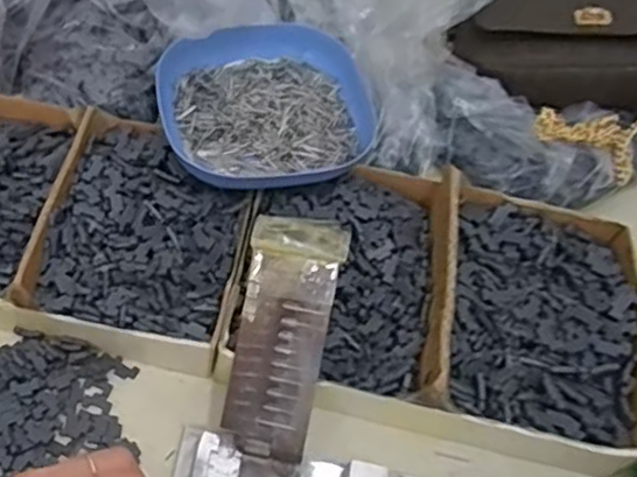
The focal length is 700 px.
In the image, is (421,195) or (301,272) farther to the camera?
(421,195)

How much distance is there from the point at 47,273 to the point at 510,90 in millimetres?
354

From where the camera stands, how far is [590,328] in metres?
0.47

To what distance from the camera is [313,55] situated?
53.4cm

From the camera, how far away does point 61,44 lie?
513 mm

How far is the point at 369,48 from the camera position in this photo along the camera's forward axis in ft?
1.82

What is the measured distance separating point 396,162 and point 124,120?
0.638 ft

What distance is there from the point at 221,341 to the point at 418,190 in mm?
183

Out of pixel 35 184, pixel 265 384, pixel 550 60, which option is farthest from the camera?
pixel 550 60

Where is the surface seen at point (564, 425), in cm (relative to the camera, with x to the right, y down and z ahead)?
(13.4, 10.7, 43.7)

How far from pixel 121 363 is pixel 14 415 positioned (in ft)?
0.24

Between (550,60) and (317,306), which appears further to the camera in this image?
(550,60)

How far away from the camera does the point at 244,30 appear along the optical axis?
0.53 m

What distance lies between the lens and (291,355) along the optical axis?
1.324 ft

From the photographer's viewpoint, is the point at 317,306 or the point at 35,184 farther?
the point at 35,184

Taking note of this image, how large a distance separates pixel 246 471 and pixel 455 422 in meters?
0.14

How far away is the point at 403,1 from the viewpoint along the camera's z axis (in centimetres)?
54.3

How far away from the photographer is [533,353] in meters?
0.46

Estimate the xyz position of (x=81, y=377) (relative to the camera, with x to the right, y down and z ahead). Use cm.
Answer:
(-14.8, 8.6, 41.5)

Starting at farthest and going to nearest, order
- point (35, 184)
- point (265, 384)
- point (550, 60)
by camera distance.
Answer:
point (550, 60) → point (35, 184) → point (265, 384)

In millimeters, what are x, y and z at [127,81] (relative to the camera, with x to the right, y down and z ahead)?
(-141, -116, 506)

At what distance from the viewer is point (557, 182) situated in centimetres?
54.4

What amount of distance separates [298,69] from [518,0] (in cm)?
17.7
